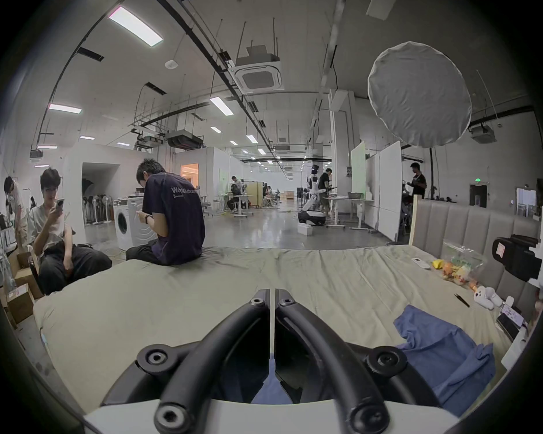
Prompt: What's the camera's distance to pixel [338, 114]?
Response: 5160 millimeters.

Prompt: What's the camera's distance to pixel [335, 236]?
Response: 3092 millimeters.

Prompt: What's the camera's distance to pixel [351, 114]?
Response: 5062 millimeters.

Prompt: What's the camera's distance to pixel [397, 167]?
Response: 2176 millimeters.

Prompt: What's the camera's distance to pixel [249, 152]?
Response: 7424 millimeters.

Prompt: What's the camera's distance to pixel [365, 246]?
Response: 2409 millimeters.

